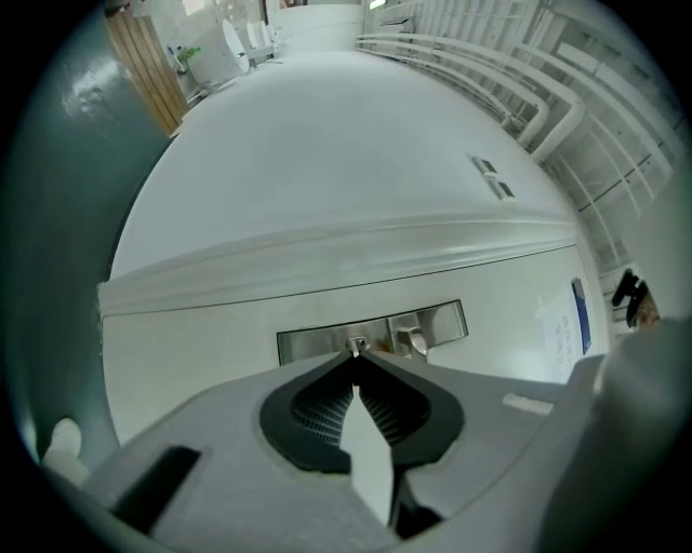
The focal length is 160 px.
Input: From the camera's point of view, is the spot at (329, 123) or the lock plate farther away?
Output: The spot at (329, 123)
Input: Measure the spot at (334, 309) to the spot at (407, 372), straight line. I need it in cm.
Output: 18.5 cm
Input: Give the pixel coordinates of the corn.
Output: Not in frame
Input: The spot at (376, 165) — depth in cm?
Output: 36.6 cm
